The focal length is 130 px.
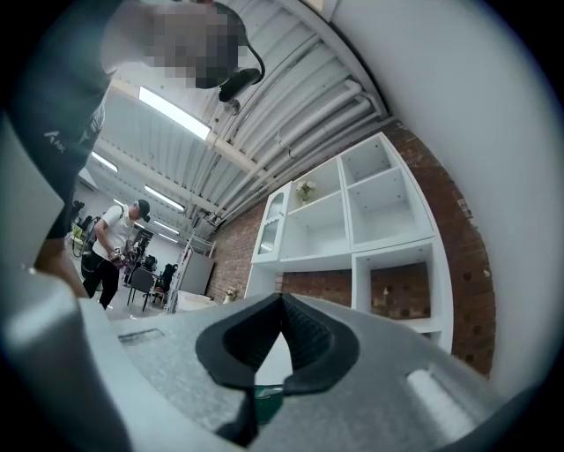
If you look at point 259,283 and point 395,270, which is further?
point 259,283

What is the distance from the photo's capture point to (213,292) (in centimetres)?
220.0

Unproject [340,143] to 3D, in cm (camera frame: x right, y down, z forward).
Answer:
(67.1, -94.6, 132.5)

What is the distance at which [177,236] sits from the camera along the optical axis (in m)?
5.456

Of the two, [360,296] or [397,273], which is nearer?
[360,296]

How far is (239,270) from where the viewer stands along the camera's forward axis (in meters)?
1.843

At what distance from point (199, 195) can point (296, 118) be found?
10.433 feet

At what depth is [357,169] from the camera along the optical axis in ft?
2.686

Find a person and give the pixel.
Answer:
(109,237)

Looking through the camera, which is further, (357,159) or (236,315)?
(357,159)

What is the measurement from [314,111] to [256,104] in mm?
756

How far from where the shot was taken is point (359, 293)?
414mm

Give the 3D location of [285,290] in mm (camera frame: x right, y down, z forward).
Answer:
(21, 535, 1038)

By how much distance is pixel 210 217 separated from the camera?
3.541 m

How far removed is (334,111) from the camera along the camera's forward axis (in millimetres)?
1119

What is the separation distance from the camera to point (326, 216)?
2.826 ft

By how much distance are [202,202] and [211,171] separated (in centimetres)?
124.4

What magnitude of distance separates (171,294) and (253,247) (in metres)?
2.381
